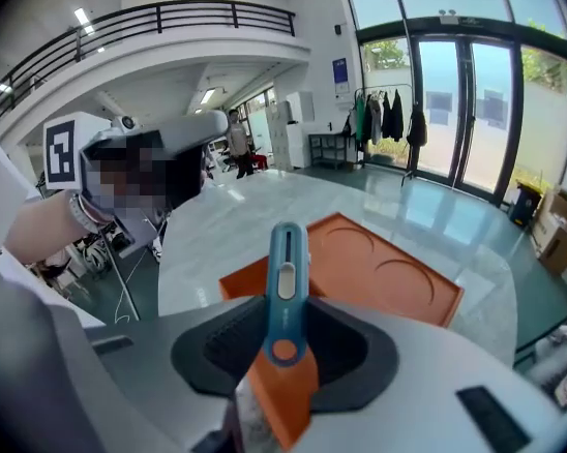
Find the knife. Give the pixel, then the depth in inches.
(285, 270), 4.1 inches
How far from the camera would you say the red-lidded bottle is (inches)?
I can't find the red-lidded bottle in this picture.
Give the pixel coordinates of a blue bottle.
I can't answer that: there isn't a blue bottle in the photo.
